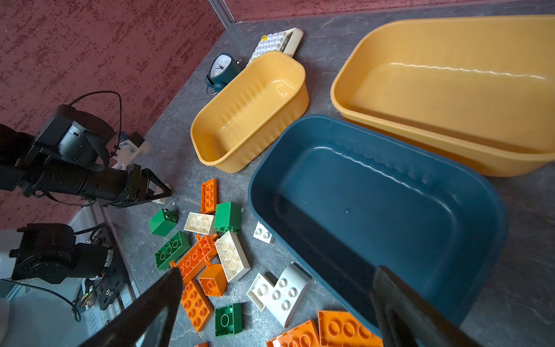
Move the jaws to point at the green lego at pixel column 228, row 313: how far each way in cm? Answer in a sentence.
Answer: Move the gripper 6.5 centimetres to the left and 19.9 centimetres down.
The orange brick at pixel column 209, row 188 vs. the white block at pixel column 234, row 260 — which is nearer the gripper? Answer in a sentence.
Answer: The white block is nearer.
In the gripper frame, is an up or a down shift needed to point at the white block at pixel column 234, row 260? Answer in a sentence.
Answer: In the tool frame, the vertical direction toward the white block at pixel column 234, row 260 is down.
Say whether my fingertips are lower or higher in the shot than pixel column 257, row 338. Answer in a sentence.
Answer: In the shot, the fingertips appear higher than pixel column 257, row 338.
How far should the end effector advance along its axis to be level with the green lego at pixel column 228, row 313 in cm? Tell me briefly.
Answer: Roughly 9.5 centimetres ahead of the tips.
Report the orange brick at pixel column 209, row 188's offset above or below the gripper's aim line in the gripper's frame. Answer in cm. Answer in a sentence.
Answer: The TCP, moving up or down in the tool frame to center on the orange brick at pixel column 209, row 188, needs to go 12.2 centimetres down.
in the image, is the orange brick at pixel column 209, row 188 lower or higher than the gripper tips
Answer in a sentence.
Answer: The orange brick at pixel column 209, row 188 is higher in the image.
